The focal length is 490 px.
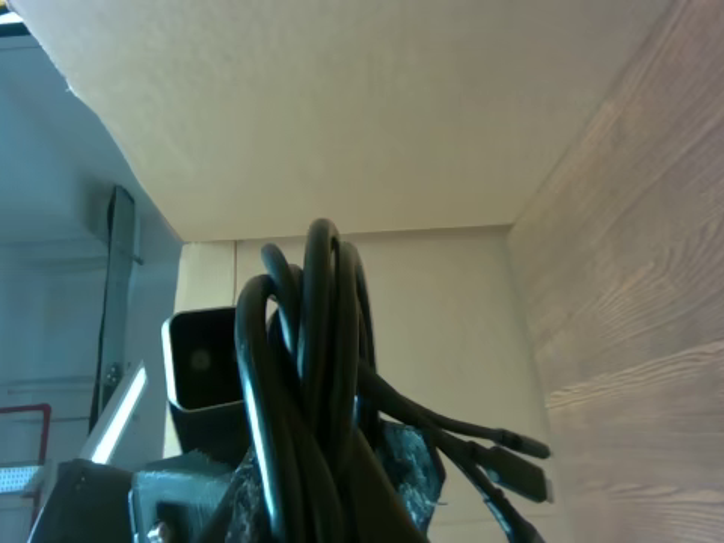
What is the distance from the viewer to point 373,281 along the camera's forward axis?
116.3 centimetres

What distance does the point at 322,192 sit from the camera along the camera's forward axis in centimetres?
94.8

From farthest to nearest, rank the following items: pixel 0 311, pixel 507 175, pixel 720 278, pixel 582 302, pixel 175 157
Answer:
1. pixel 0 311
2. pixel 507 175
3. pixel 582 302
4. pixel 175 157
5. pixel 720 278

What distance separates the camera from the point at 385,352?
110.1 cm

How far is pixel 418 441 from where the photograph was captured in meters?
0.14

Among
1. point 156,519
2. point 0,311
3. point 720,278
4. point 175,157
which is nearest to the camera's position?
point 156,519

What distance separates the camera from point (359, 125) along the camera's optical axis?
0.76m

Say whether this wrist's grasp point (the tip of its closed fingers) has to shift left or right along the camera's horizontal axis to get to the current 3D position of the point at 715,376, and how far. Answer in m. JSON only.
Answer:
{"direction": "right", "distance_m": 0.406}

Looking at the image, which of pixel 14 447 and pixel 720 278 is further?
pixel 14 447

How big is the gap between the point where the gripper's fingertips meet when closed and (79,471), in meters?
0.21

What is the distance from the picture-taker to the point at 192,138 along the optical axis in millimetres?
736

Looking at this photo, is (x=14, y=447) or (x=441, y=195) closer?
(x=441, y=195)

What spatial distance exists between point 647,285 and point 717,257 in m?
0.12

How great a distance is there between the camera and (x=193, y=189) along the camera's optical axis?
88.6 centimetres

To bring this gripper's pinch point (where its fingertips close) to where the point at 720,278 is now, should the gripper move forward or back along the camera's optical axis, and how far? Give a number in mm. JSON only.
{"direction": "forward", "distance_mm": 463}

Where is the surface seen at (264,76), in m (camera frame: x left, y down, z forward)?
(0.127, -0.255, 0.630)

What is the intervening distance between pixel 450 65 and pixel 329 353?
2.123 ft

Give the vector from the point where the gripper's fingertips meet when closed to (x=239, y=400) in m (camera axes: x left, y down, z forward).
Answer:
(0.047, 0.022, 0.116)

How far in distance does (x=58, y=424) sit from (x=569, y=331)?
3304 millimetres

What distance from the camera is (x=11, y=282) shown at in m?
3.03

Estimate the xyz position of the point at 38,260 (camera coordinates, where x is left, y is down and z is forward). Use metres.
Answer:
(2.284, -0.080, 3.292)

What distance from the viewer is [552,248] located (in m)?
0.94

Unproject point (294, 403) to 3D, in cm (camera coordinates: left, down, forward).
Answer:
(1.1, 2.1, 7.9)

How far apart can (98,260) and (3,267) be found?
61.1 centimetres

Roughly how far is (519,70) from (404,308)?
0.60 m

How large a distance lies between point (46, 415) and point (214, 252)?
273.4 centimetres

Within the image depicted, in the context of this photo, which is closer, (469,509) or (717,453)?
(717,453)
